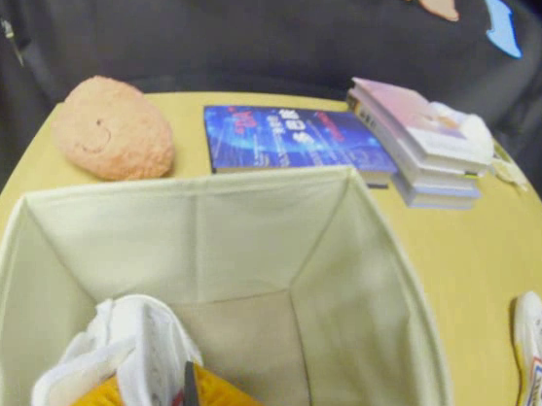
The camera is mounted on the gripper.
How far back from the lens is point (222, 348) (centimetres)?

Approx. 25.7 cm.

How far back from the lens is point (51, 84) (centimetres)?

Approx. 56.1 cm.

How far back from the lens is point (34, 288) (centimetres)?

Approx. 13.5 cm.

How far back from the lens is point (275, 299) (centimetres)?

Approx. 30.7 cm.

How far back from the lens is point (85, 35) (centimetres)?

Approx. 51.6 cm.

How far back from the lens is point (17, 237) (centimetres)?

Approx. 12.7 cm.

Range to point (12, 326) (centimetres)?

Approx. 10.1 cm.

